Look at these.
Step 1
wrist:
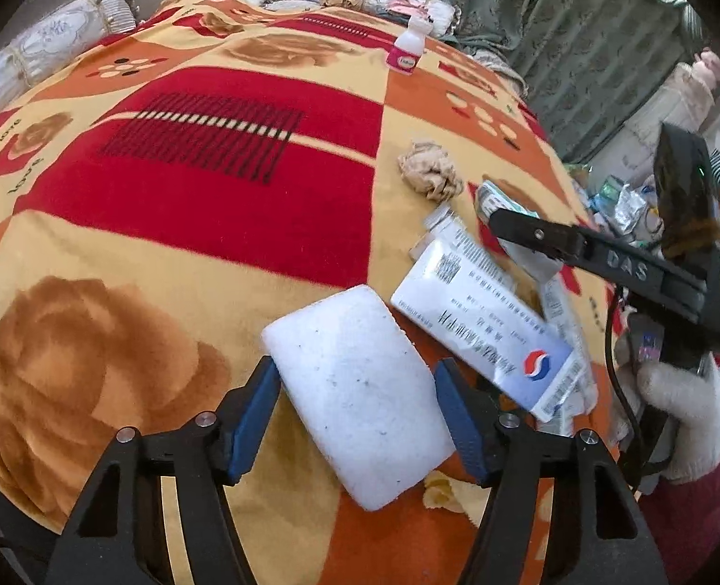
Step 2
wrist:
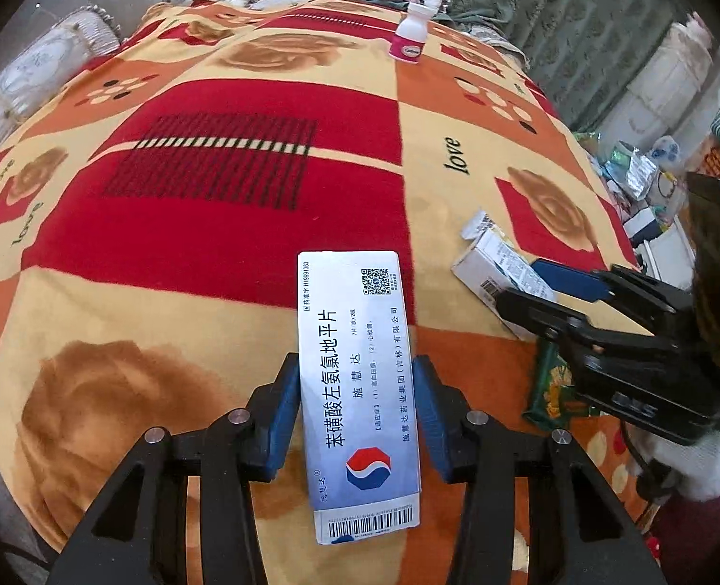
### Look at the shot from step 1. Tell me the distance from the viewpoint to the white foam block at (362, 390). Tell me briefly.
That's 10.5 centimetres.

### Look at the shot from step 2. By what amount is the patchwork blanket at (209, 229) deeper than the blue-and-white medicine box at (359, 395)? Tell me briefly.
The gap is 5.0 centimetres.

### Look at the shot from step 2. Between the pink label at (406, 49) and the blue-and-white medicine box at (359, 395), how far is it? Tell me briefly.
That's roughly 45.9 centimetres.

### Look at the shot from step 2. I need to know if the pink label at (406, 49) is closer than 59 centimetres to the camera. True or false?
true

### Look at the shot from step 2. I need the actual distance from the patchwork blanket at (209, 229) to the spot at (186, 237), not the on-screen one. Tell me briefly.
Approximately 1.5 centimetres.

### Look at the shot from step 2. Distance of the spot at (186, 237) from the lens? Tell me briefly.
Around 14.9 centimetres.

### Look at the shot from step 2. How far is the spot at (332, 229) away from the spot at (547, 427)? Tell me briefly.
They're about 18.3 centimetres apart.

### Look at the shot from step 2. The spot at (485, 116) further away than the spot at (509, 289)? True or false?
true

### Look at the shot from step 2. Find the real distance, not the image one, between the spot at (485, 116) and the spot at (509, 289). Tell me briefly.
Best guess: 29.9 centimetres.

